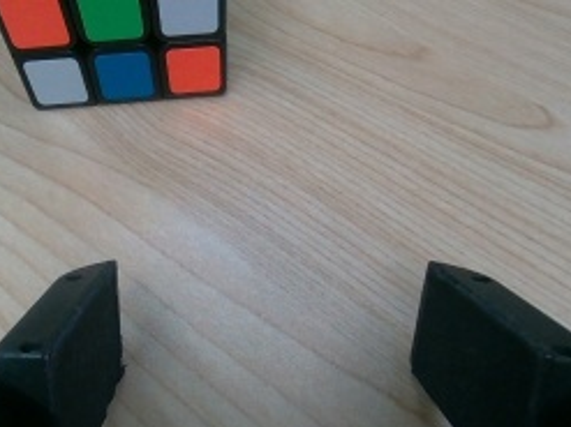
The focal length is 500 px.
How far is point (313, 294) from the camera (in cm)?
11.3
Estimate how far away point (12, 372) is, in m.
0.058
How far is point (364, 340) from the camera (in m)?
0.108
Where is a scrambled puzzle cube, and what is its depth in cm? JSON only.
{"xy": [102, 51], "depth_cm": 12.9}
